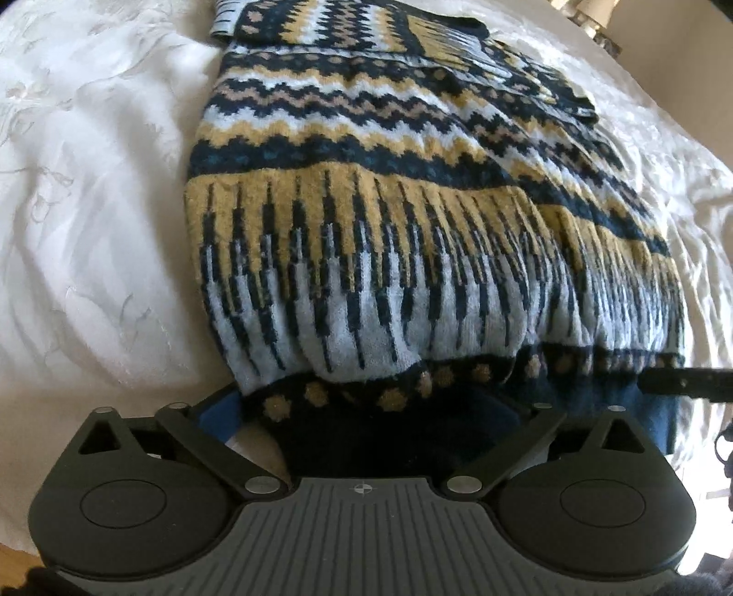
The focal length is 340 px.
> what depth is the surface at (610, 255) at
Reply in plain English.
From where the picture was taken, the surface at (610, 255) is about 18.1 centimetres away.
> Determine the distance from the surface at (317, 80) to the surface at (320, 266). Reply in plain English.
A straight line from the surface at (317, 80) to the surface at (320, 266) would be 13.5 centimetres long.
> The surface at (352, 142) vs the surface at (188, 322), which is nearer the lens? Reply in plain English.
Between the surface at (352, 142) and the surface at (188, 322), the one closer to the camera is the surface at (188, 322).
> Does the surface at (541, 381) fall at a range of less than 7 centimetres from the camera?
No
> How far is the surface at (210, 35) from me, looking through this camera? Reply in plain English.
Judging by eye, the surface at (210, 35) is 17.9 centimetres from the camera.
> Distance of the surface at (320, 266) from the lens? Reply in plain English.
Judging by eye, the surface at (320, 266) is 11.1 centimetres from the camera.
> Depth to the surface at (317, 80), please. Reply in plain English.
From the lens, the surface at (317, 80) is about 16.9 centimetres away.
